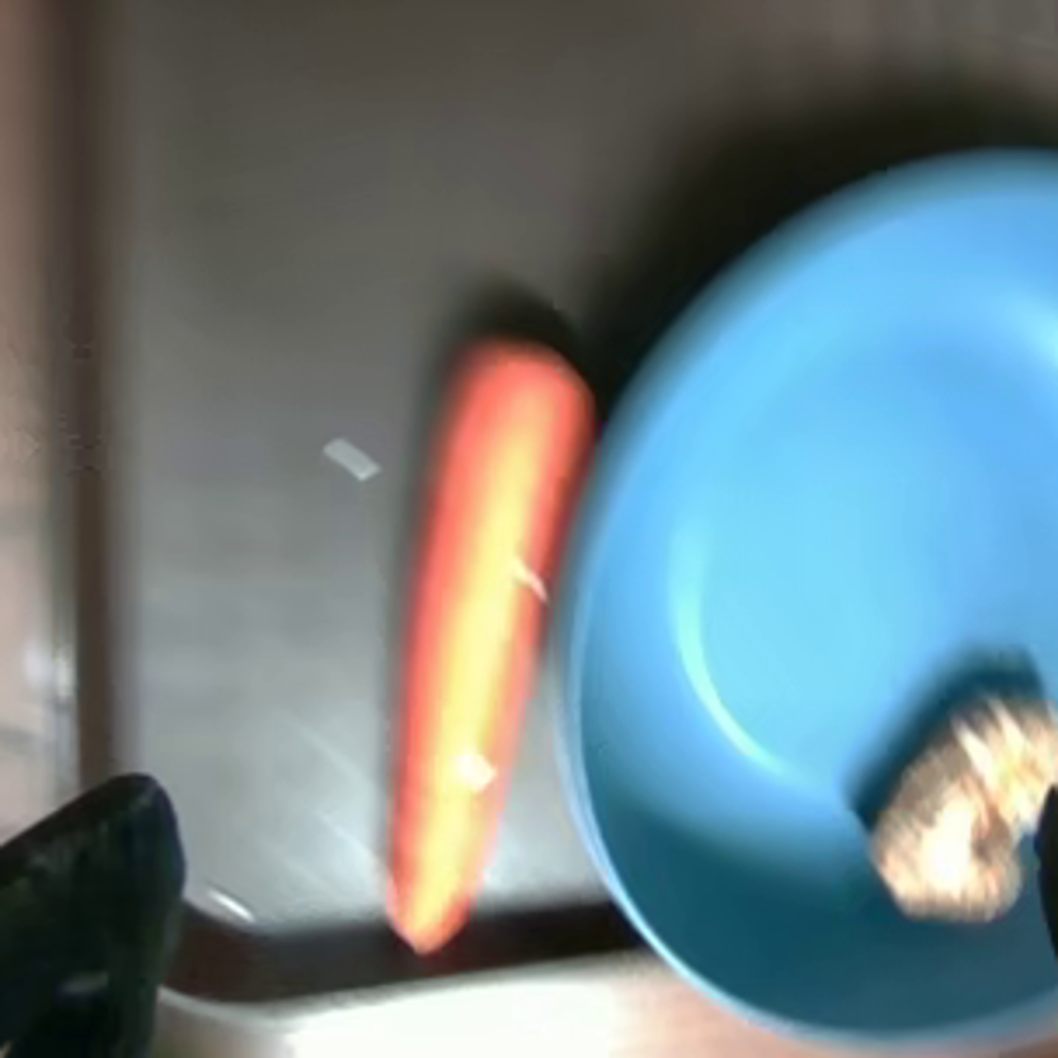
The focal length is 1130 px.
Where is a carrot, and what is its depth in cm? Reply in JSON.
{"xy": [520, 405], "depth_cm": 23.1}
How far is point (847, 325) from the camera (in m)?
0.27
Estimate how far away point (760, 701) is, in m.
0.28
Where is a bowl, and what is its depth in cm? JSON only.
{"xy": [969, 468], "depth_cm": 29.2}
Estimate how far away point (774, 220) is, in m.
0.27
